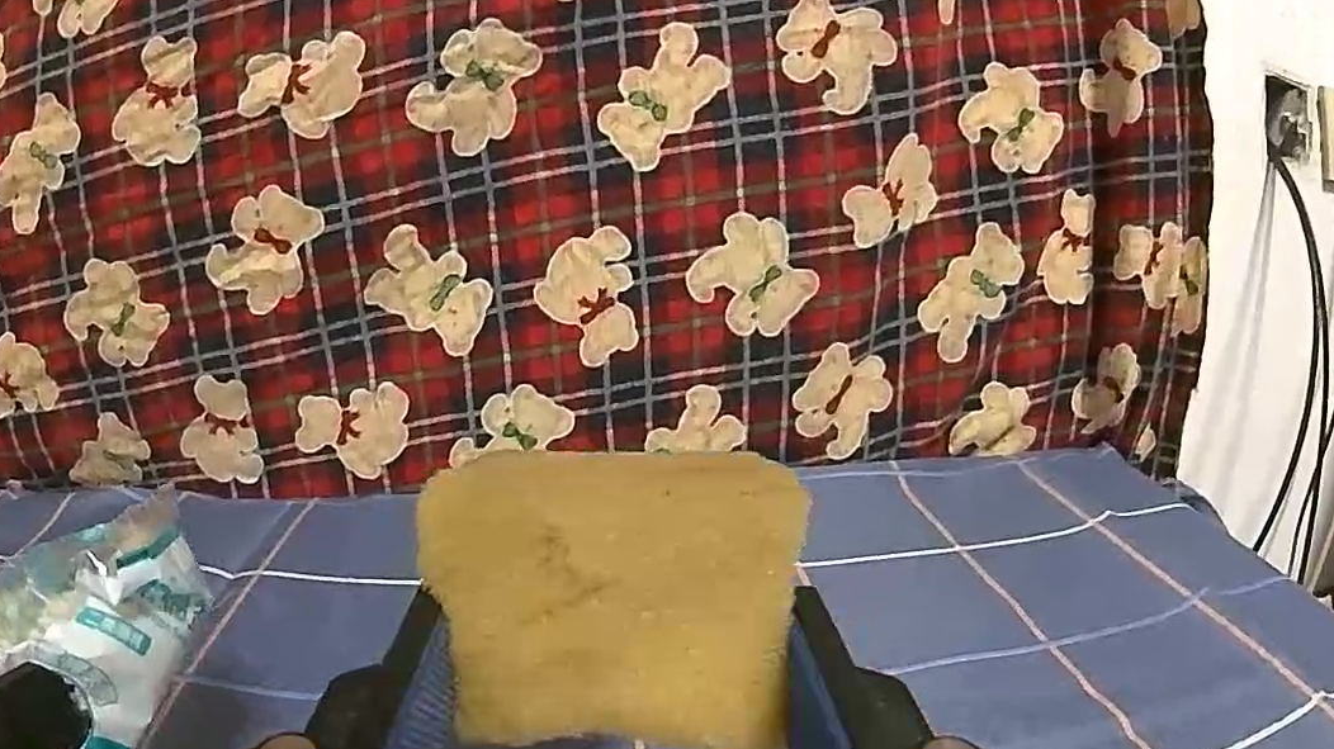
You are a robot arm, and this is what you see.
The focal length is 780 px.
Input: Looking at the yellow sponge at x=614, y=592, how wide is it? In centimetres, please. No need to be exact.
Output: 5 centimetres
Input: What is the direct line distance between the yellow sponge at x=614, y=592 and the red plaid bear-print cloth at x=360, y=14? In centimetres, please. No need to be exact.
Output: 38 centimetres
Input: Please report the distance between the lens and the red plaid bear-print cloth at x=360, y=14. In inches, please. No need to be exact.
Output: 15 inches
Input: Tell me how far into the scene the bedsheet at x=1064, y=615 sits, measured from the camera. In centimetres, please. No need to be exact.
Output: 30 centimetres
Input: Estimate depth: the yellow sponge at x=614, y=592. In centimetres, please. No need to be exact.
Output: 11 centimetres
